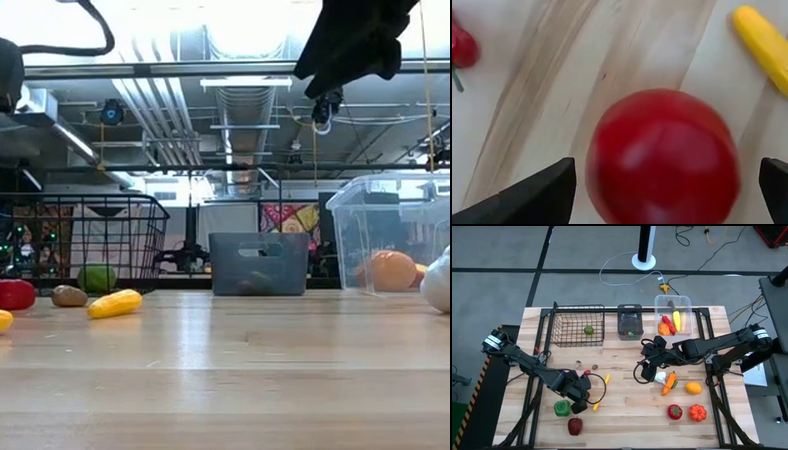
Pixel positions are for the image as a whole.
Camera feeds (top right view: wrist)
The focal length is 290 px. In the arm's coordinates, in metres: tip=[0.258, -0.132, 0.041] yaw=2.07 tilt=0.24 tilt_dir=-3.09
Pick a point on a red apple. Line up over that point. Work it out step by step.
Red apple: pixel (663, 168)
Where the gripper would land: (670, 169)
Error right in the picture ≈ -0.003 m
Error up in the picture ≈ 0.001 m
Picture right, in the arm's axes = (cos(yaw), sin(yaw)) = (cos(2.07), sin(2.07)) = (-0.479, 0.878)
Picture up, in the arm's axes = (-sin(yaw), cos(yaw)) = (-0.878, -0.479)
Move = error right · picture right + error up · picture up = -0.003 · (-0.479, 0.878) + 0.001 · (-0.878, -0.479) = (0.001, -0.003) m
New position = tip + move = (0.258, -0.132) + (0.001, -0.003) = (0.259, -0.135) m
Length of the move = √(0.001² + (-0.003)²) = 0.003 m
Lined up to begin with (within 0.02 m)? 0.003 < 0.02, so yes
